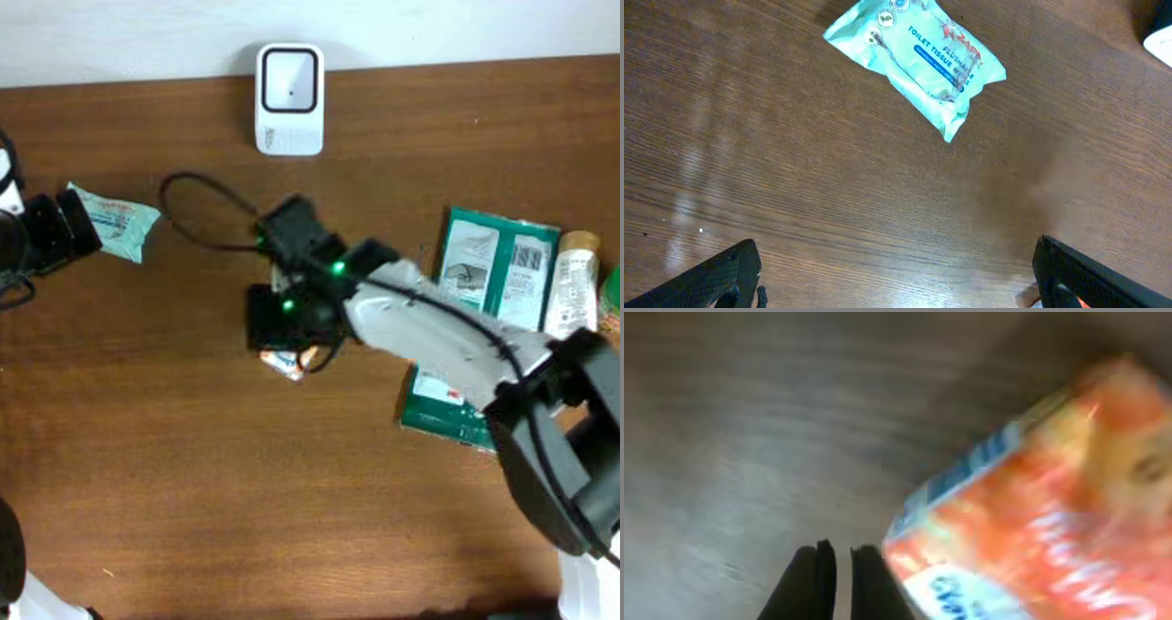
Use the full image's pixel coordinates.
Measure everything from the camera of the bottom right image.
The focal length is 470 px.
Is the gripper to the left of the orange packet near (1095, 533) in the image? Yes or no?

Yes

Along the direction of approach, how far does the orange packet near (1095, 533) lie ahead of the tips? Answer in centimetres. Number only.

0.7

